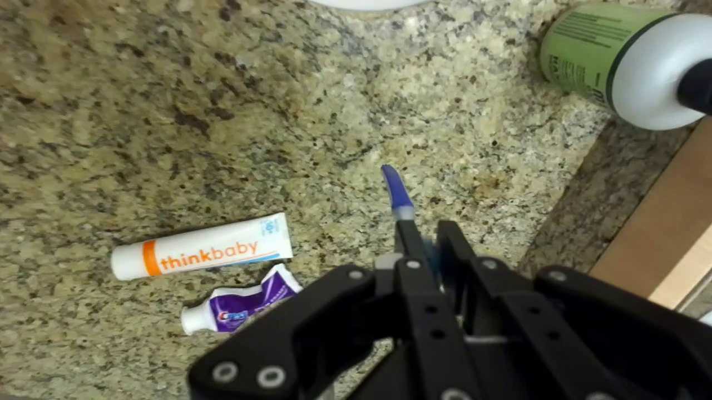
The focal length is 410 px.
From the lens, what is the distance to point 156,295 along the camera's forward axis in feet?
1.427

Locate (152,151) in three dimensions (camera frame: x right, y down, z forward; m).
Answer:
(-0.176, -0.044, 0.354)

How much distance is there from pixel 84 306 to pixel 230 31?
330 mm

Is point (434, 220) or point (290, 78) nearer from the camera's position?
point (290, 78)

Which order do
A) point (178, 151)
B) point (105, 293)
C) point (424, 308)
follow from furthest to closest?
point (105, 293) > point (178, 151) > point (424, 308)

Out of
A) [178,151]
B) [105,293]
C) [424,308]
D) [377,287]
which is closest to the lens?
[424,308]

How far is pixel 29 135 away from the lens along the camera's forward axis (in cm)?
33.7

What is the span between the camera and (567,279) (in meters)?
0.118

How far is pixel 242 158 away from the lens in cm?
36.6

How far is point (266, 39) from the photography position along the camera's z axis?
1.044 ft

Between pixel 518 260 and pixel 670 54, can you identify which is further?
pixel 518 260

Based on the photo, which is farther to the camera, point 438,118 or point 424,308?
point 438,118

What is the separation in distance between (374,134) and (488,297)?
0.270 metres

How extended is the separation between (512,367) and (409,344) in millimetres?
23

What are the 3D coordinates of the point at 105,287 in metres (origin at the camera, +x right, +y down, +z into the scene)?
(-0.259, 0.089, 0.423)

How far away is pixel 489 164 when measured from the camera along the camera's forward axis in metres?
0.396

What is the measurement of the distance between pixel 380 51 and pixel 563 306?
10.56 inches

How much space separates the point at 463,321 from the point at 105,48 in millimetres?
325

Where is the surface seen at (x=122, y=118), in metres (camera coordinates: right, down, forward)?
(-0.193, -0.069, 0.337)

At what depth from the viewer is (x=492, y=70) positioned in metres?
0.349

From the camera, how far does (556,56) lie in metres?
0.318

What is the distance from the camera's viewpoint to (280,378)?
85mm

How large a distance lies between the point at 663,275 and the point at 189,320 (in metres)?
0.424
